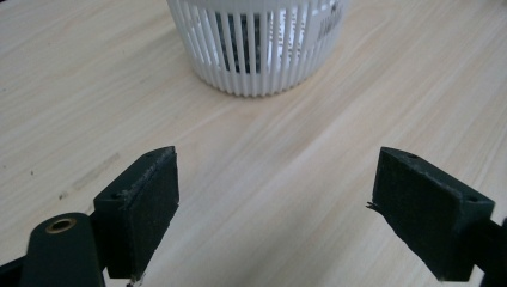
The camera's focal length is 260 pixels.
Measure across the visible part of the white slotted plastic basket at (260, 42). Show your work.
Real size ≈ 12.1 cm
Edge pixels: (185, 47), (331, 47)
Size in pixels = 331 - 185 = 146 px
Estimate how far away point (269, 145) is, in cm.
20.4
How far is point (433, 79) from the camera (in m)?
0.23
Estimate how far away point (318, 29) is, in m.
0.18
